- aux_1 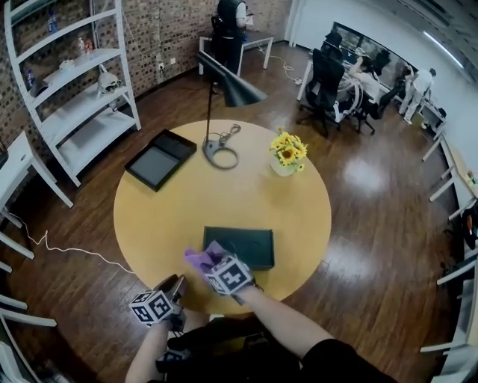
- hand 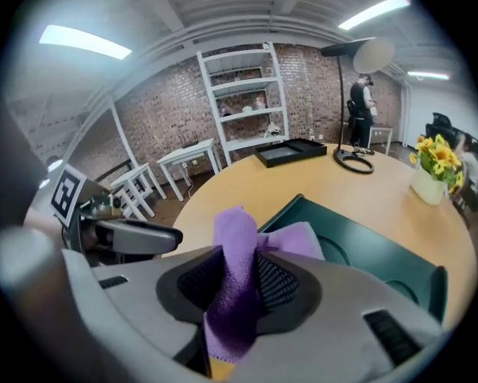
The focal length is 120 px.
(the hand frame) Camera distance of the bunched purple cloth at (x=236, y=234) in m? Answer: 0.10 m
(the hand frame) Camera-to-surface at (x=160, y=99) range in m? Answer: 1.62 m
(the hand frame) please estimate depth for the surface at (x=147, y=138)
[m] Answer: 2.01 m
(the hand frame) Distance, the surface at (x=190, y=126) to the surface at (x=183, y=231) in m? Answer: 2.33 m
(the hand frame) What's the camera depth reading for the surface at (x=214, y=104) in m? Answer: 1.27 m
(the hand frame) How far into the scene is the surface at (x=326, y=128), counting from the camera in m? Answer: 1.99 m
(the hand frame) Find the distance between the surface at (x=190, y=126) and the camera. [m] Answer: 1.98 m
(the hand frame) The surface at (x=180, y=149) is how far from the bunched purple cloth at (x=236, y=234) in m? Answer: 2.14 m
